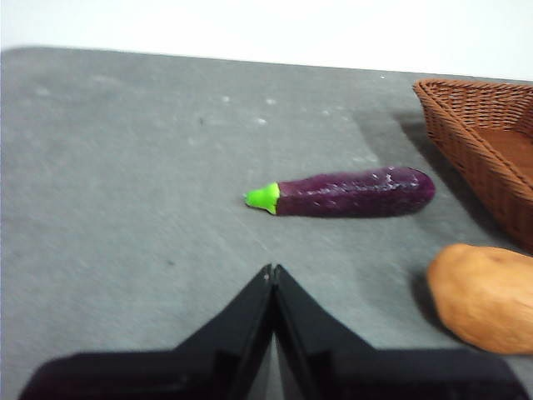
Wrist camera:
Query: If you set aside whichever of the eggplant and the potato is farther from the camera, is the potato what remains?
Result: yes
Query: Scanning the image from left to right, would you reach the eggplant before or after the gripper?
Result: after
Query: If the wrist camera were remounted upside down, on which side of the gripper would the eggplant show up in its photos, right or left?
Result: left
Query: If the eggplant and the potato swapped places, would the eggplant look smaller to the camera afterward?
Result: no
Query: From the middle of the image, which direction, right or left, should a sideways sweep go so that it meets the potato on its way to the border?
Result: right
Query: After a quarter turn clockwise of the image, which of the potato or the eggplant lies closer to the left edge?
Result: the potato
